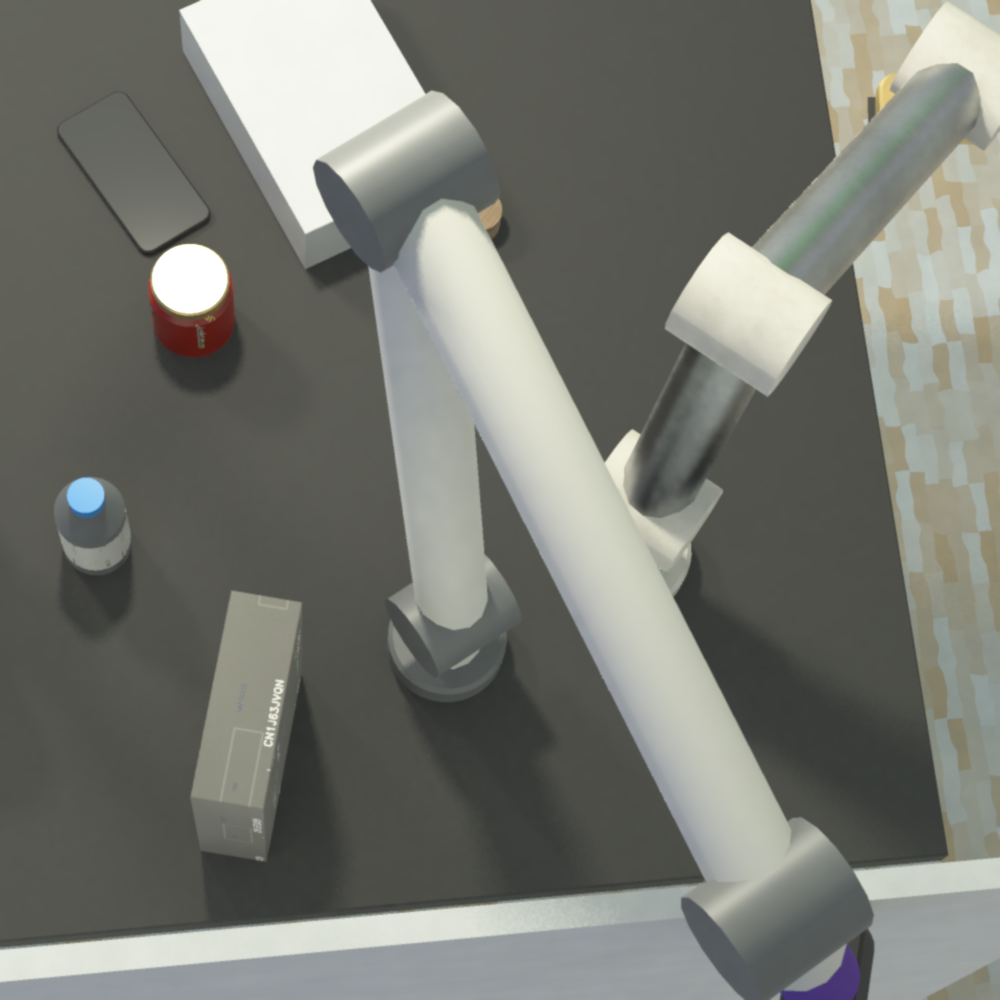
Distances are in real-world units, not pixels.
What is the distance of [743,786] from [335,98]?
98.2 centimetres

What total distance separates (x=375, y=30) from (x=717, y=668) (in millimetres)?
650

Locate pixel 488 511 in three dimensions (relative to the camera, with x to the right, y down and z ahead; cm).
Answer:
(-1.0, 1.0, 219.6)

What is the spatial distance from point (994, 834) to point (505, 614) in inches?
49.33

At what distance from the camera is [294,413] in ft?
7.255

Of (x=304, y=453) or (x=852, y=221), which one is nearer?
(x=852, y=221)

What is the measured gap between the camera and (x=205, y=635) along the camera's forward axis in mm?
2141

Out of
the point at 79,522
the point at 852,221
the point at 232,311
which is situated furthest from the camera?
the point at 232,311

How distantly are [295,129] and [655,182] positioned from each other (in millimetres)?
341

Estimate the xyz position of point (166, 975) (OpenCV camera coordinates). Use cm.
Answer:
(-21.8, 31.1, 163.4)

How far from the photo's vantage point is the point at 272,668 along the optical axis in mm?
1910

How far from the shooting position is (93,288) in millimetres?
2234

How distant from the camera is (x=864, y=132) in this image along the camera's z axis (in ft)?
6.197

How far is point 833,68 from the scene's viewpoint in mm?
3400

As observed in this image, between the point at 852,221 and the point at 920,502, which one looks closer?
the point at 852,221

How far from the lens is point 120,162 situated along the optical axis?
2266 millimetres

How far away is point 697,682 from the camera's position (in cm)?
145.5
